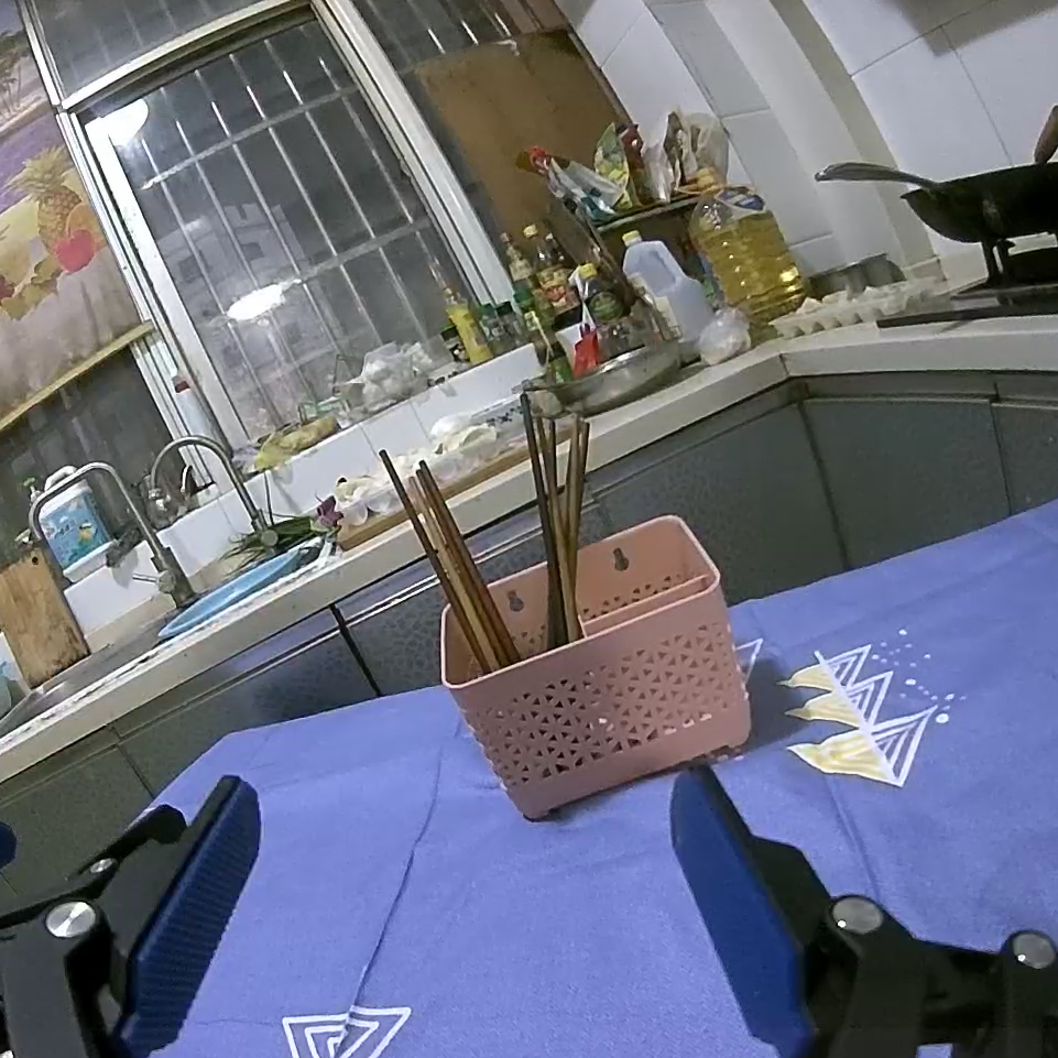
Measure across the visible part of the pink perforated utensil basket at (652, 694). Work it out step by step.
True span ≈ 15.6 cm
Edge pixels: (463, 716), (728, 621)
Span in pixels = √((728 − 463)² + (716 − 621)²) = 282 px
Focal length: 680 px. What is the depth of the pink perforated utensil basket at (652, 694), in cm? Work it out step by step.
Depth = focal length × true span / span in pixels = 680 × 15.6 / 282 = 37.6 cm
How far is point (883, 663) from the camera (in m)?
0.373
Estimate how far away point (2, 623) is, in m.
1.292
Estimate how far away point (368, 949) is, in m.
0.355
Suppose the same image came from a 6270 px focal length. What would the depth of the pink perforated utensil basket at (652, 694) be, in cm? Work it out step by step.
Depth = focal length × true span / span in pixels = 6270 × 15.6 / 282 = 346.9 cm
